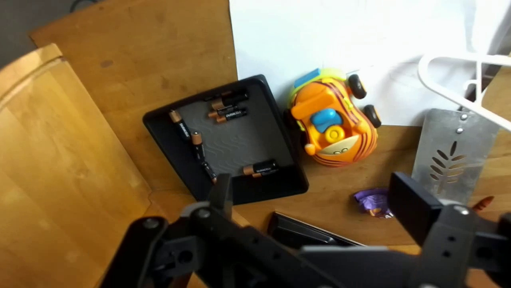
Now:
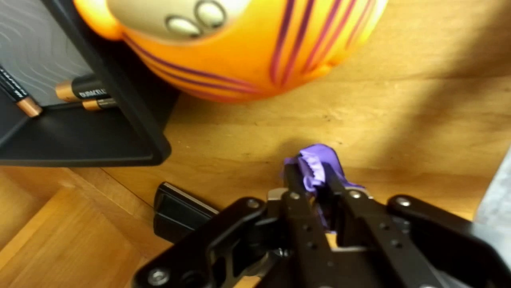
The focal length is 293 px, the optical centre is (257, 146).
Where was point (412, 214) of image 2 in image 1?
on the gripper
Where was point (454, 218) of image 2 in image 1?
on the gripper
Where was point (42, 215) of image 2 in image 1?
hidden
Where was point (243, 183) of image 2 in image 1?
[320, 203]
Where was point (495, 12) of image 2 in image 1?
[406, 133]
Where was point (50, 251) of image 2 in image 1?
hidden
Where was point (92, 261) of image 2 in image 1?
hidden
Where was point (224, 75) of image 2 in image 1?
[343, 160]
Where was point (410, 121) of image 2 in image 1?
[390, 165]
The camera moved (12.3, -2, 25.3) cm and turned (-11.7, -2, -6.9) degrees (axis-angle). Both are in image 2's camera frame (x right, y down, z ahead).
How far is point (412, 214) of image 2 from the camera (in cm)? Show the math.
Same point in image 1: it moves with the camera, so can't triangulate
Estimated depth ~ 11.3 cm
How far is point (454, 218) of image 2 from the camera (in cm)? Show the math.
Same point in image 1: it moves with the camera, so can't triangulate
Estimated depth ~ 10.9 cm
